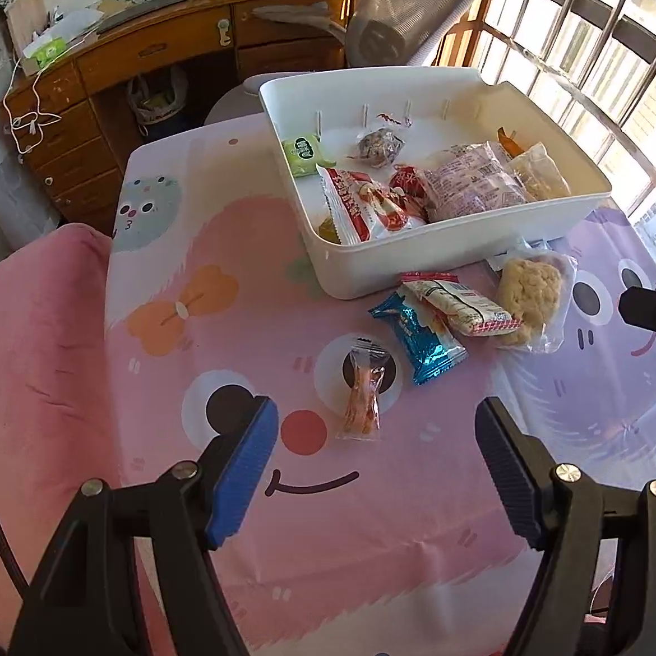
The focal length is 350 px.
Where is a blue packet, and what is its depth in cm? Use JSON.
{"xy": [432, 348], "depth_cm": 25.3}
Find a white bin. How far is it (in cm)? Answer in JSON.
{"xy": [451, 107], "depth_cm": 40.1}
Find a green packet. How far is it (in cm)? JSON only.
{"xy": [304, 153], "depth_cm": 33.4}
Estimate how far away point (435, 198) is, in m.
0.272
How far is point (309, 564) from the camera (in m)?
0.194
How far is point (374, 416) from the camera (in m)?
0.234
